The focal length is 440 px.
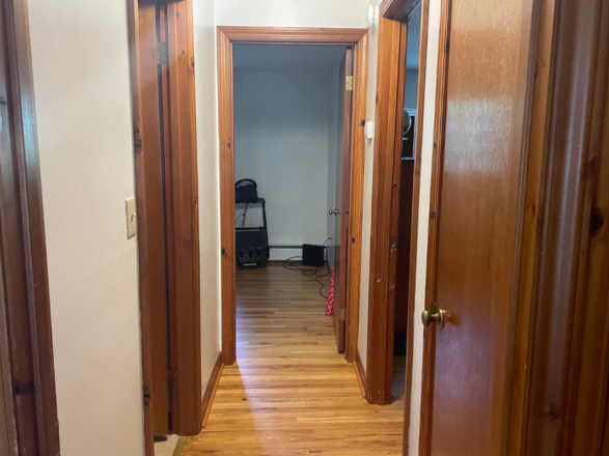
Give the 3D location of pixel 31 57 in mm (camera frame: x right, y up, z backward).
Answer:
(-418, 261, -673)

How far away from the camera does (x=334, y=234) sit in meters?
3.18

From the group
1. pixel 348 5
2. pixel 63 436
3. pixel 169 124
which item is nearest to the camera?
pixel 63 436

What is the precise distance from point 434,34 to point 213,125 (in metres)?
1.36

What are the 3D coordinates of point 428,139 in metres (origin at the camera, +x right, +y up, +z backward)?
(0.37, 0.26, -1.30)

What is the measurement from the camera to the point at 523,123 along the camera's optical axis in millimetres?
629

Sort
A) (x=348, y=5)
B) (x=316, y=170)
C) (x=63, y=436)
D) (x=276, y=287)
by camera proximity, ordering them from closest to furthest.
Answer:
(x=63, y=436)
(x=348, y=5)
(x=276, y=287)
(x=316, y=170)

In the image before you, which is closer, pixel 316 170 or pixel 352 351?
pixel 352 351

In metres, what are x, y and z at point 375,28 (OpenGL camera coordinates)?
(0.35, 1.00, -2.18)

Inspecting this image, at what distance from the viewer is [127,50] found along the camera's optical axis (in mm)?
1071

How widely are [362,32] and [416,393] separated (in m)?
1.87

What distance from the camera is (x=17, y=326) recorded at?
621 mm

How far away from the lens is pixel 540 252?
59 centimetres

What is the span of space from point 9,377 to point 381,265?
1.74 meters

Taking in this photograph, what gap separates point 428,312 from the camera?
117cm

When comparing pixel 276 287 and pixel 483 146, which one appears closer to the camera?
pixel 483 146

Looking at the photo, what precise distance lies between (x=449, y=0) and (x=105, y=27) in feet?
2.69

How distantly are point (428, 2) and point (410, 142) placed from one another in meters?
1.41

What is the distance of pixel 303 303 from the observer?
3.75 metres

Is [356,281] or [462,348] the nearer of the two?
[462,348]

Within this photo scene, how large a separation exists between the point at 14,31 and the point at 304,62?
4120 mm

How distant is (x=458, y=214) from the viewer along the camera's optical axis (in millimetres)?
1027

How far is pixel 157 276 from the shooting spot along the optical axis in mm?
1862
